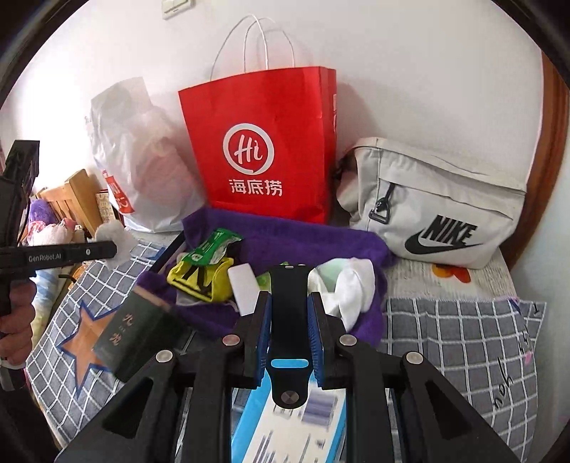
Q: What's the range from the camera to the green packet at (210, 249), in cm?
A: 32
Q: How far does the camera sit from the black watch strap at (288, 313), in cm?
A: 12
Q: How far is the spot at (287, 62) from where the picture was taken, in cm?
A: 29
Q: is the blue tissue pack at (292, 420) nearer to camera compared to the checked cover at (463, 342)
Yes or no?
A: Yes.
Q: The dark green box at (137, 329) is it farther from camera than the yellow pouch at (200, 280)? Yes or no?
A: No.
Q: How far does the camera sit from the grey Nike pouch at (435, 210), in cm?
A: 26
